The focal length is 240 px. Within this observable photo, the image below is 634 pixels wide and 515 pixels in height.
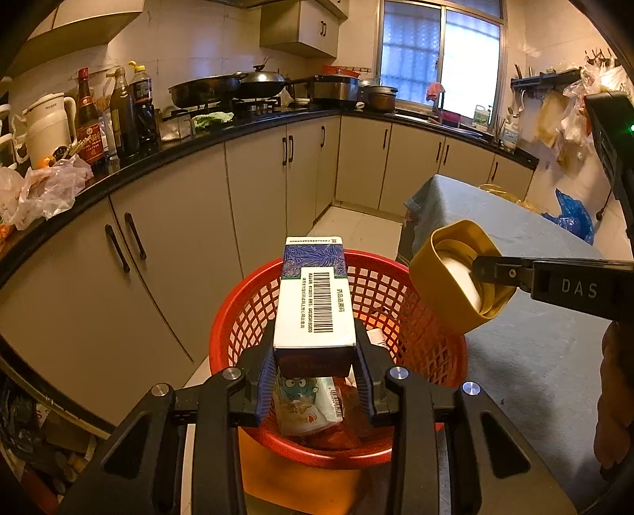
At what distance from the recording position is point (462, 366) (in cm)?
14.7

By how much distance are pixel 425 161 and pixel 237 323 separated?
1626mm

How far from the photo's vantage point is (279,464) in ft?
0.704

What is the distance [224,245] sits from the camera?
0.797 metres

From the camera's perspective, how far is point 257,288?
0.225 m

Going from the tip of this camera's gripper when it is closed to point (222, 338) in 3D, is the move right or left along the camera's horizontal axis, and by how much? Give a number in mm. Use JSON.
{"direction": "left", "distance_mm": 71}

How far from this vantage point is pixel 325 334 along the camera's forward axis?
98mm

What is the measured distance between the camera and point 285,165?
1010mm

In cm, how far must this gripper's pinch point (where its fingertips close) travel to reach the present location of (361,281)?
14.7

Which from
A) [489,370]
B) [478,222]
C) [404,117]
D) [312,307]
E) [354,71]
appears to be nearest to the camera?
[312,307]

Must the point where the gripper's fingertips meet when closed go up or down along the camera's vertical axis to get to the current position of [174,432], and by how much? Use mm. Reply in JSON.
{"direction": "down", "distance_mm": 17}

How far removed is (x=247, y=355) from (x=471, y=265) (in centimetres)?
15.7

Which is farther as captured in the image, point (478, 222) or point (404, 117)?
point (404, 117)

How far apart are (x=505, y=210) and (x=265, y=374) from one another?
0.599m

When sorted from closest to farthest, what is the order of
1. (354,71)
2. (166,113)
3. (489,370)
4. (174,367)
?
(489,370), (174,367), (166,113), (354,71)

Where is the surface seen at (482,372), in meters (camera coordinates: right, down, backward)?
(0.135, 0.089, -0.149)

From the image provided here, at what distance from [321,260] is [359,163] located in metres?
1.676

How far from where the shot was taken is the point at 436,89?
128.4 cm

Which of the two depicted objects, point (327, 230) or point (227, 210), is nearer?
point (227, 210)

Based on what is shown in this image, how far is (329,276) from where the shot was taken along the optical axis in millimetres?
123

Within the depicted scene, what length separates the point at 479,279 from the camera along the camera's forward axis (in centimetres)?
14.1

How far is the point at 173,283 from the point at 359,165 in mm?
1456

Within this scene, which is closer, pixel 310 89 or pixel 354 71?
pixel 310 89

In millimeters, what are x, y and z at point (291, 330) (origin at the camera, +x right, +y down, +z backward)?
(-10, 28, -100)

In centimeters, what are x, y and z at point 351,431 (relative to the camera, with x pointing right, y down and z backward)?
(3.2, 14.9, -17.7)

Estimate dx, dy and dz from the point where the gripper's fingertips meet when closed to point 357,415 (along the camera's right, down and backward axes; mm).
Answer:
(38, 102, -55)

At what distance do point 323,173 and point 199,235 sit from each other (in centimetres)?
104.0
